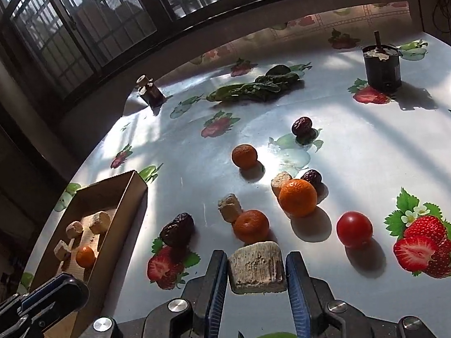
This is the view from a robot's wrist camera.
Reading the image line by line, starting at the top like a page of text, which of the orange seen at <297, 198> or the beige chunk seen at <256, 265> comes earlier? Return JSON.
Answer:
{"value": "the orange"}
Which of the orange seen at <297, 198> or the beige chunk seen at <256, 265> would a ball rolled straight from the camera at constant speed hit first, if aimed at each in turn? Return JSON.
Answer:
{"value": "the beige chunk"}
